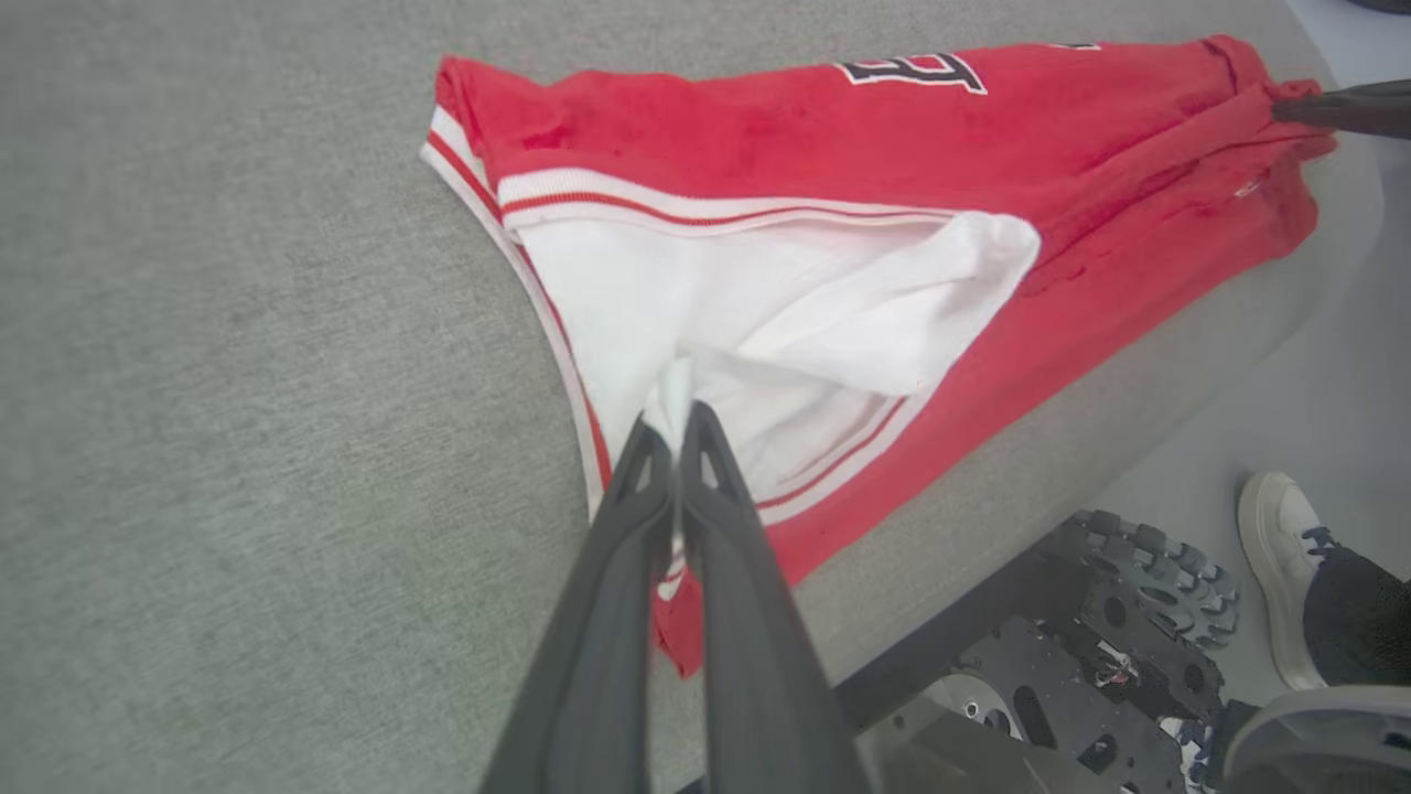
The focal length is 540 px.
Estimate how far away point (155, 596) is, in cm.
13.0
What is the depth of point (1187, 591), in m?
0.491
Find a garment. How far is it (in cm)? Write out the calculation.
Location: (1024, 131)
Edges: (876, 59), (889, 513)
Apparent size = sqrt((889 - 876)^2 + (513 - 59)^2) = 454 px
Real size ≈ 18.0 cm
Distance from the camera = focal length * real size / apparent size = 540 * 18.0 / 454 = 21.4 cm
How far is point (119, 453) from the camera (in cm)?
13.3
